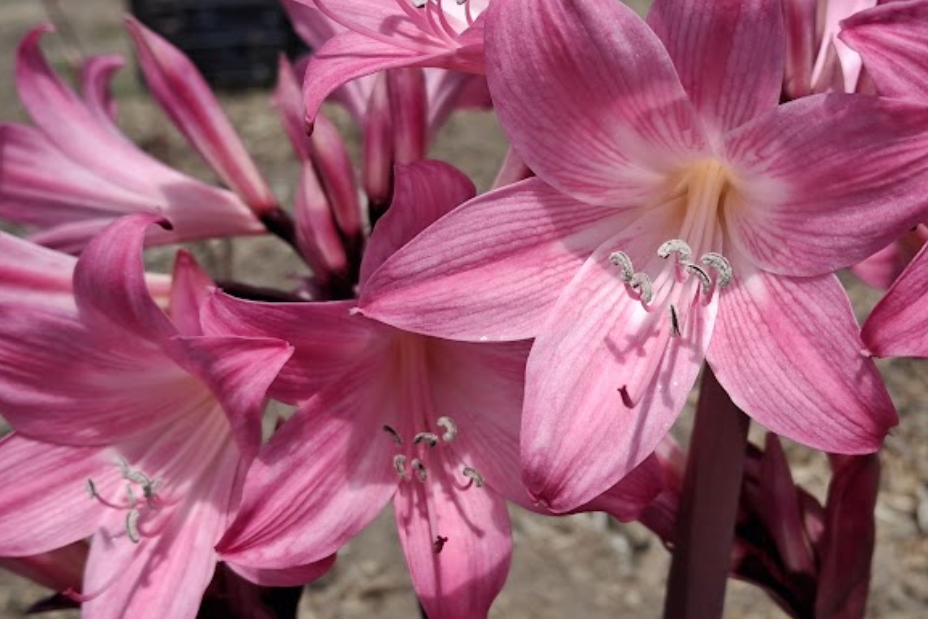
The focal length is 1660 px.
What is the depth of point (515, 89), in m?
0.257
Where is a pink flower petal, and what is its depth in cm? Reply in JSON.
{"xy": [608, 375], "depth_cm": 26.0}
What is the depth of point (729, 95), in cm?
26.1
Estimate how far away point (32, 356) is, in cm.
27.2
